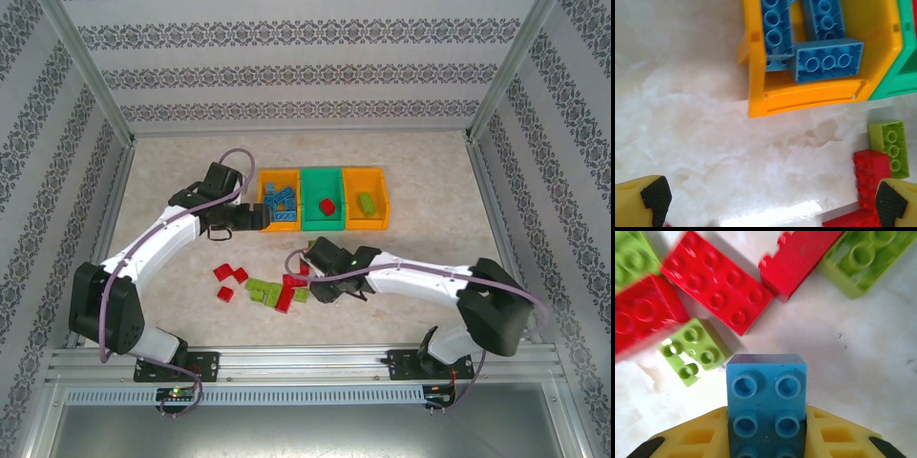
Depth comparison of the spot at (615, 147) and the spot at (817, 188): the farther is the spot at (817, 188).
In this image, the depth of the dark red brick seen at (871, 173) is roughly 9 inches.
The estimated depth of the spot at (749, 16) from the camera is 6 inches.
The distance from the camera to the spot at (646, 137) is 8 inches.
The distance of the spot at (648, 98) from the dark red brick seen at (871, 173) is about 9 inches.
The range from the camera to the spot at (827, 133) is 10 inches.
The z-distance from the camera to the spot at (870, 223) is 9 inches.
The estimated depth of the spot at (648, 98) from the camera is 8 inches.
